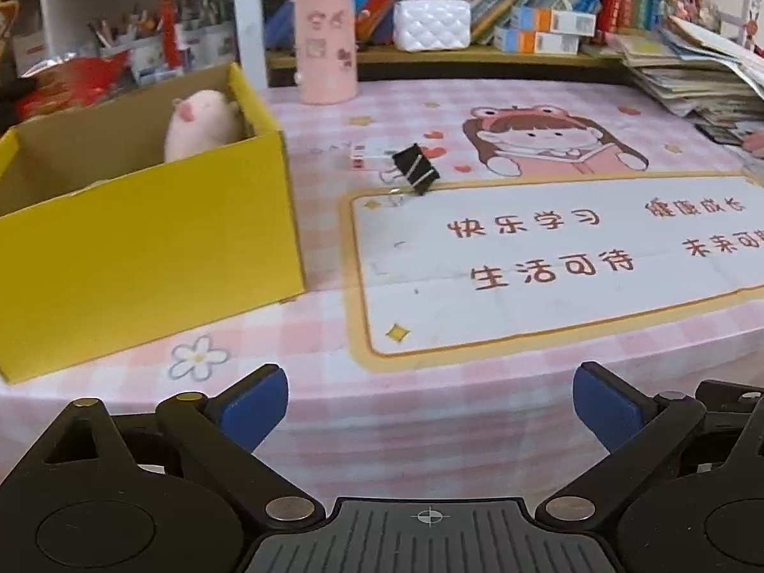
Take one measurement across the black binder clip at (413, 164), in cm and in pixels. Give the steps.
Real size ≈ 4.3 cm
Edges: (403, 149), (429, 188)
Size in pixels = sqrt((429 - 403)^2 + (188 - 149)^2) = 47 px
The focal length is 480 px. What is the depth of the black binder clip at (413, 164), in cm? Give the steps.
Distance = focal length * real size / size in pixels = 480 * 4.3 / 47 = 43.9 cm
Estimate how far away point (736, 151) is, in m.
0.577
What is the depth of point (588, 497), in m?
0.062
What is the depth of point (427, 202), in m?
0.424
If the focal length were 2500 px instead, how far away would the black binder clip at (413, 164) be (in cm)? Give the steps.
Distance = focal length * real size / size in pixels = 2500 * 4.3 / 47 = 228.7 cm
